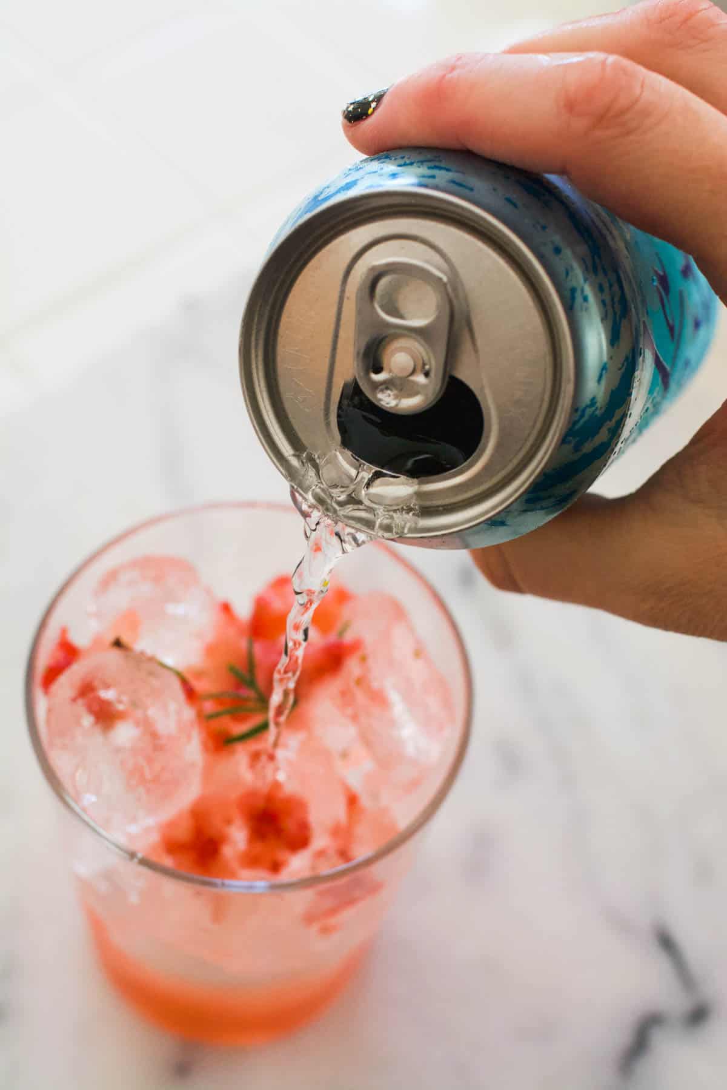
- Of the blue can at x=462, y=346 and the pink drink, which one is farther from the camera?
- Depth comparison of the pink drink and the blue can at x=462, y=346: the farther is the pink drink.
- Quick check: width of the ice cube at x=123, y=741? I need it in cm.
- The breadth of the ice cube at x=123, y=741 is about 3.0 cm.
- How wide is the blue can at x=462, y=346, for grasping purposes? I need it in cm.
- Side to side, the width of the blue can at x=462, y=346 is about 6.3 cm.
